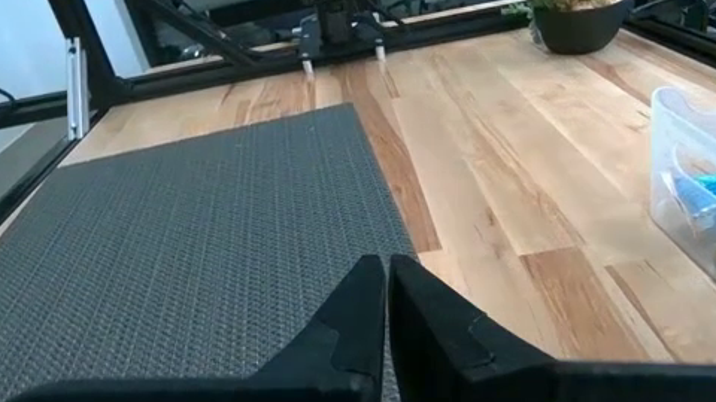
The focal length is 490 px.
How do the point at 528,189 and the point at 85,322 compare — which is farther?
the point at 528,189

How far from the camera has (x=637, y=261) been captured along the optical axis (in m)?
0.293

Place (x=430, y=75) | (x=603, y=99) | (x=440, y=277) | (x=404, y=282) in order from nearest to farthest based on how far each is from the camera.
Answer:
(x=404, y=282) → (x=440, y=277) → (x=603, y=99) → (x=430, y=75)

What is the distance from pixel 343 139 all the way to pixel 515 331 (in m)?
0.285

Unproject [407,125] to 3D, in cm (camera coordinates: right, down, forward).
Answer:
(5.1, -7.8, 49.8)

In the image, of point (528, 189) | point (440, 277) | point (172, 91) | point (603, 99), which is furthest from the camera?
point (172, 91)

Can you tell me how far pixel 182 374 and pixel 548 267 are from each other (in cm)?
22.8

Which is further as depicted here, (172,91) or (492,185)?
(172,91)

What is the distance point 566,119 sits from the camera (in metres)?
0.452

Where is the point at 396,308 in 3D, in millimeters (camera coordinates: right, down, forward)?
(7, 19, 88)

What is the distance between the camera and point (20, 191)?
50.7cm

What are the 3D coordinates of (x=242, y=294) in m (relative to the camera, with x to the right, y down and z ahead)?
(-0.078, 0.063, 0.323)

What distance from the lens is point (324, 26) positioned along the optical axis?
2.260ft

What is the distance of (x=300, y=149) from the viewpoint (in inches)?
19.35

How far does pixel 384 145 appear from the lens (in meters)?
0.469

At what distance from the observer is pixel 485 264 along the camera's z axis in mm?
312

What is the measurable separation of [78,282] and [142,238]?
59 mm

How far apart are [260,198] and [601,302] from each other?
0.275m

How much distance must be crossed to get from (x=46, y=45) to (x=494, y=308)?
3.799 metres

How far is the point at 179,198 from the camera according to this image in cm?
44.7

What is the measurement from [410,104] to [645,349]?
356mm

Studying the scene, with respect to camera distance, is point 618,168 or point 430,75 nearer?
point 618,168

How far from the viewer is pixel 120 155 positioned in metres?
0.554
